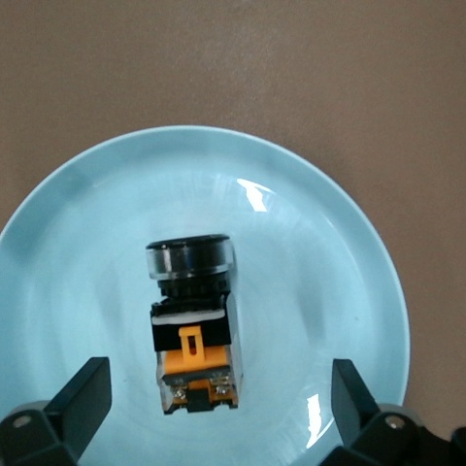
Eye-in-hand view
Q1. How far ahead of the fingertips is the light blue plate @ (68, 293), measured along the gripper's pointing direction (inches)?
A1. 0.6 inches along the approach axis.

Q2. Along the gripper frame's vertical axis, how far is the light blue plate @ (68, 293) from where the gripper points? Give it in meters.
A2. The gripper should go 0.034 meters up.

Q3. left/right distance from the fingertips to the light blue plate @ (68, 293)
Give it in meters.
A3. 0.073 meters to the left, more or less.

